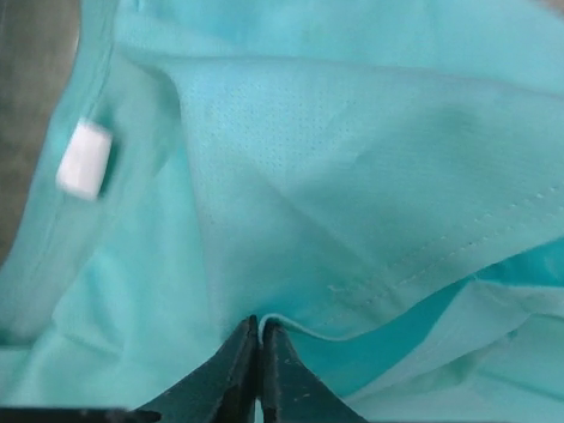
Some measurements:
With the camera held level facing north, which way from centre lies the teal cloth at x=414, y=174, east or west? east
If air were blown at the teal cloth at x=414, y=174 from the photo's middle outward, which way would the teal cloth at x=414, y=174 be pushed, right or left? right
